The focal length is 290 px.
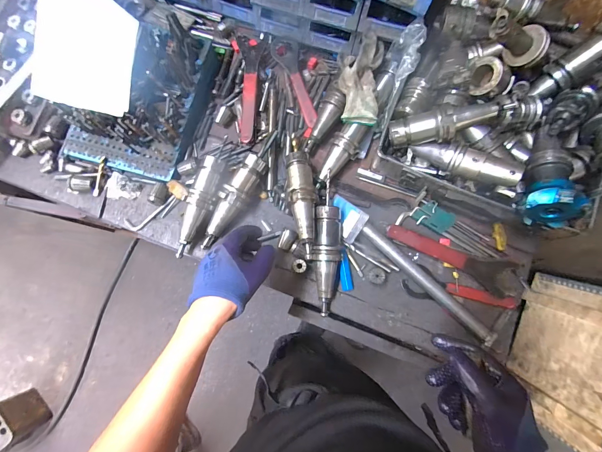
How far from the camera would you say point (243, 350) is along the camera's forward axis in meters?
1.264

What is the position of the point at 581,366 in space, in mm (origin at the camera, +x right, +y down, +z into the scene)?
(869, 434, 908)

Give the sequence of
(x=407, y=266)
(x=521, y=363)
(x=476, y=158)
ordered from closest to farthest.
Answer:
(x=476, y=158) → (x=407, y=266) → (x=521, y=363)

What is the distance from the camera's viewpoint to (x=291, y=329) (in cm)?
126.4

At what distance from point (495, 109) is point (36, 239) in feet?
5.752

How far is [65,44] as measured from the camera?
0.477 m

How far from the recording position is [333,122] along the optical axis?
0.567 meters

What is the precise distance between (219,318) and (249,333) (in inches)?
38.93

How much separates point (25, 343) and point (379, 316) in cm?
159.9

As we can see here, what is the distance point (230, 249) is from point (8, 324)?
155.4 cm

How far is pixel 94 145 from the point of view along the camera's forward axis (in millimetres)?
579

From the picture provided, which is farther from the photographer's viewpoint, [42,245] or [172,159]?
[42,245]

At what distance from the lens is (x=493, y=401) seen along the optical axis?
1.010 ft

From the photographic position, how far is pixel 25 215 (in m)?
1.368

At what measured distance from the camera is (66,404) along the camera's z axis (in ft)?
3.986

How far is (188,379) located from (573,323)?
47.54 inches

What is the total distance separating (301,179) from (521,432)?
436 millimetres

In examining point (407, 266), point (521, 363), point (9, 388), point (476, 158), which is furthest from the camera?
point (9, 388)

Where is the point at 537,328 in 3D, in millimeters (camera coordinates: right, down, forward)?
(857, 372, 1062)

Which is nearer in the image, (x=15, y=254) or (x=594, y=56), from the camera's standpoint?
(x=594, y=56)

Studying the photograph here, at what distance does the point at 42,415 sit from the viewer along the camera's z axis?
122.0 centimetres

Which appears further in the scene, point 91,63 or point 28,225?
point 28,225

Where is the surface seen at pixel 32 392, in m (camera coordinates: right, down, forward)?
(-1.100, 0.682, 1.201)
